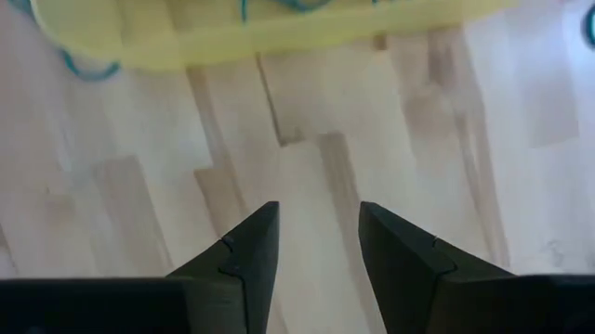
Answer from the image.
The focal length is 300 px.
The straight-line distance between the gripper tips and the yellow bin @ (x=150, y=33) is 6.2 inches.
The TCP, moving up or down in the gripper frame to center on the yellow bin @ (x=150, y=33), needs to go 2.6 inches up.
